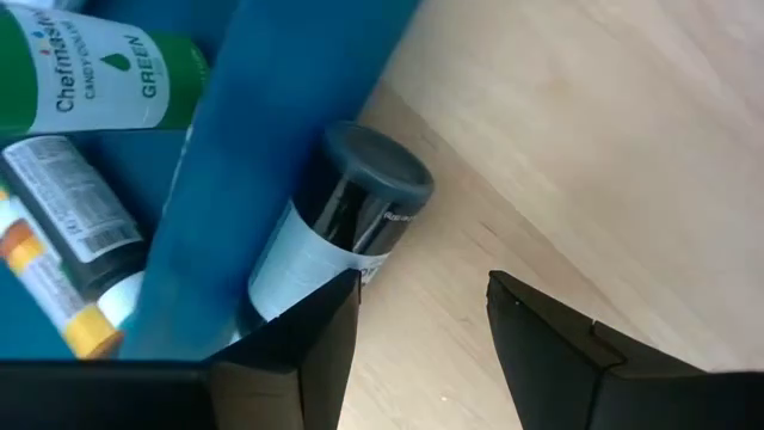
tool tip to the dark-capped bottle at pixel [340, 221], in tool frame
Left: 2.2 cm, then up: 1.9 cm, then forward: 0.2 cm.
